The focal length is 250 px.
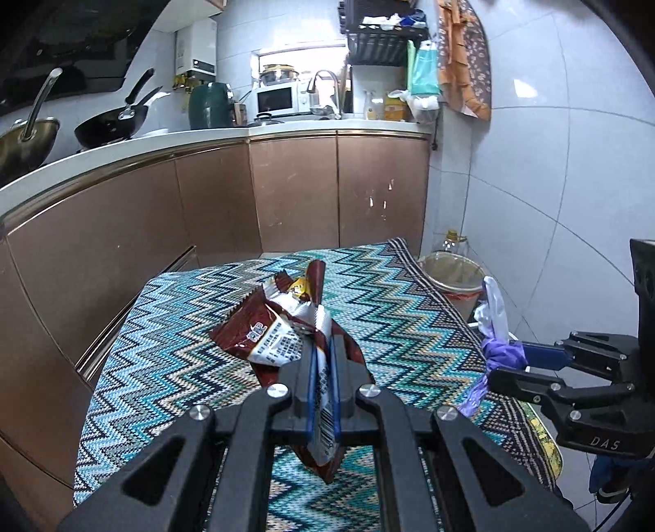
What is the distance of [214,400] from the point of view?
255 millimetres

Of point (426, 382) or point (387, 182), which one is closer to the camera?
point (426, 382)

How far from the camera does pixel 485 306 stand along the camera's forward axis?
161 millimetres

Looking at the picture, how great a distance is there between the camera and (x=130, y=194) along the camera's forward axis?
18.10 inches

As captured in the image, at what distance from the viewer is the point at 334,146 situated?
109.8cm

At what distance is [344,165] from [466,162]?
0.586m

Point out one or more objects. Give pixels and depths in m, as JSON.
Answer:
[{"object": "crumpled brown snack wrapper", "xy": [278, 327], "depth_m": 0.121}, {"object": "zigzag-patterned table", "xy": [172, 352], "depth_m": 0.316}, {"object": "tiled wall", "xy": [531, 204], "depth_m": 0.512}]

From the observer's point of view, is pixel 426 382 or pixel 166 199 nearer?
pixel 426 382

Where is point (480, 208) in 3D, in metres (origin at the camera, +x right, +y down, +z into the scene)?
(0.633, -0.269, 0.844)

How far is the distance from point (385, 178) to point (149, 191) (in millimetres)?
1026

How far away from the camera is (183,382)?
273 millimetres

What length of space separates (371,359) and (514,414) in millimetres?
209

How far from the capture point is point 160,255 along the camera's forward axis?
60.2 cm

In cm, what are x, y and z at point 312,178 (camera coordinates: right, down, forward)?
(-5.4, -48.4, 119.5)

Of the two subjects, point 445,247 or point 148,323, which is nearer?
point 148,323

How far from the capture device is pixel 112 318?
0.420 metres

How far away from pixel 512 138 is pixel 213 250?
3.753ft

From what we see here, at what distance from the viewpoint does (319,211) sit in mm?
1287
